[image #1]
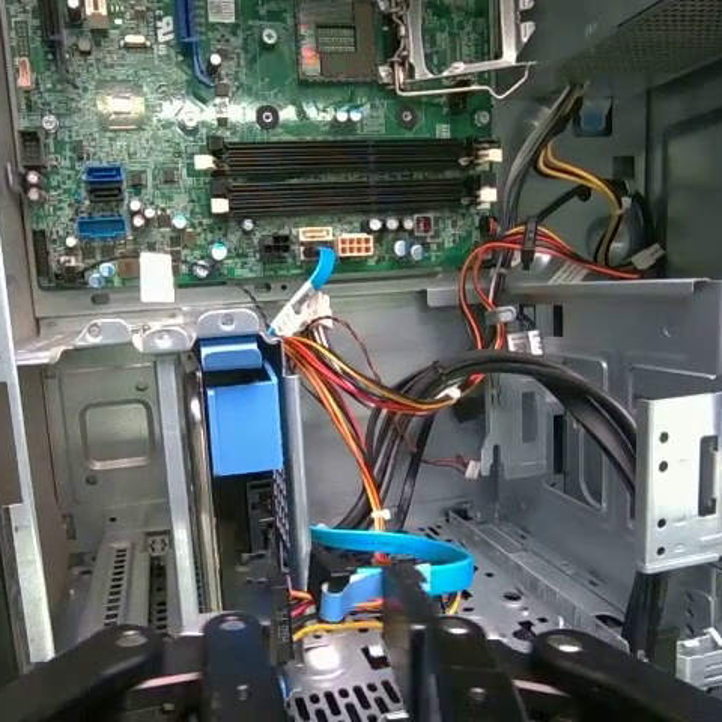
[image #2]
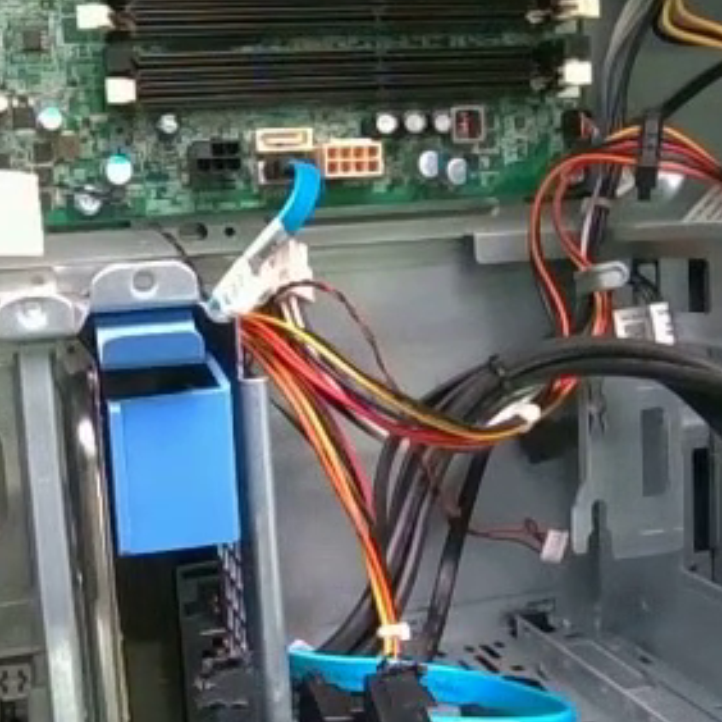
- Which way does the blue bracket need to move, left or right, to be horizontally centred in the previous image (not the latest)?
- right
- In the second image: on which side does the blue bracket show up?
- left
